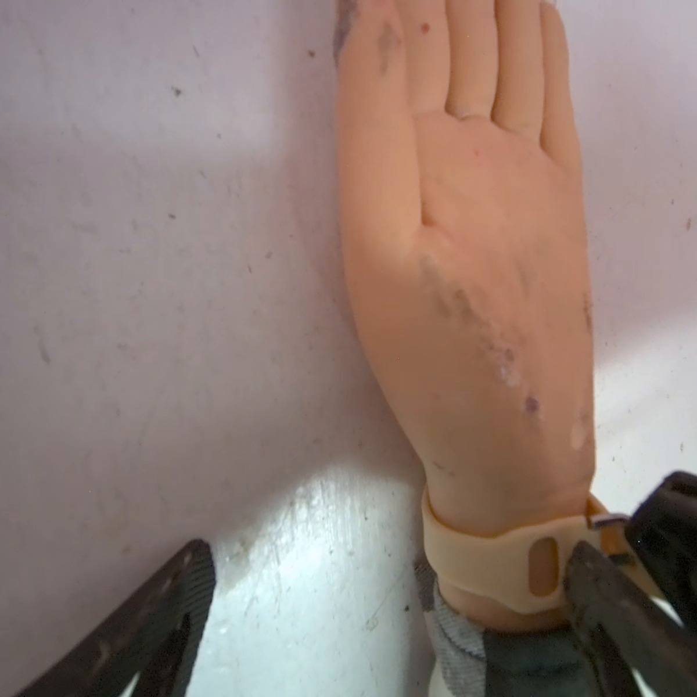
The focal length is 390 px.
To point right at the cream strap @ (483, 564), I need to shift 2.9cm to the right and 1.4cm down.
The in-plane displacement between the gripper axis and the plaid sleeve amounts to 3.1cm to the right and 4.0cm down.
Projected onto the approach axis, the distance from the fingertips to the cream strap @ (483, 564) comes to 0.9cm.
